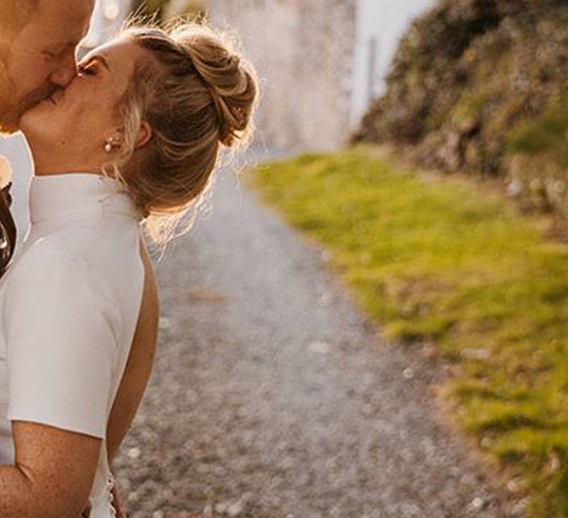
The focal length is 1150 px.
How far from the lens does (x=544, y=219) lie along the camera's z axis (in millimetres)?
10165

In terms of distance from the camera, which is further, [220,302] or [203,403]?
[220,302]

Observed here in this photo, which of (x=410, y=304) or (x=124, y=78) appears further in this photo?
(x=410, y=304)

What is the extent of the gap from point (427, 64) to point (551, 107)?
14.5 feet

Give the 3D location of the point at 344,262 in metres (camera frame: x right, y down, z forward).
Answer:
(0.52, 0.03, 9.95)

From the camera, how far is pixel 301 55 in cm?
1953

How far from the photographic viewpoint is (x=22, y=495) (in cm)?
176

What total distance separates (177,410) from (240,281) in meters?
3.19

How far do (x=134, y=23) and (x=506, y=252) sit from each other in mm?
7205

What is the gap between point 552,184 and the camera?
10211 millimetres

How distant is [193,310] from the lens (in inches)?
339

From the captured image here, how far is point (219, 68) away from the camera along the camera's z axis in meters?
2.15

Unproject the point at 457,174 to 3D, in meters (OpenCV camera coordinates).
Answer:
(1.89, -0.91, 12.65)

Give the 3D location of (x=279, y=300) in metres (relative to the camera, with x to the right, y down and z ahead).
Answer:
(-0.03, 0.32, 8.94)

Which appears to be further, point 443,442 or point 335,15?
point 335,15

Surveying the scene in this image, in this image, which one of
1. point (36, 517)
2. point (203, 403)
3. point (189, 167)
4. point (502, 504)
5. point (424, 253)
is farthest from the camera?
point (424, 253)

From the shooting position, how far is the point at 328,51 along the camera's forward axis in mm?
18375

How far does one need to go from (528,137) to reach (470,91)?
2.66 m

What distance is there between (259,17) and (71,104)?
20.1m

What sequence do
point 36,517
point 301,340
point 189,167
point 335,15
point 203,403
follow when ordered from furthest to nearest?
point 335,15 > point 301,340 > point 203,403 > point 189,167 > point 36,517

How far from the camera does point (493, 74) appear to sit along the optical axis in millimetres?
13397

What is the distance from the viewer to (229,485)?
5417mm

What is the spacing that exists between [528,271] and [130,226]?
696cm
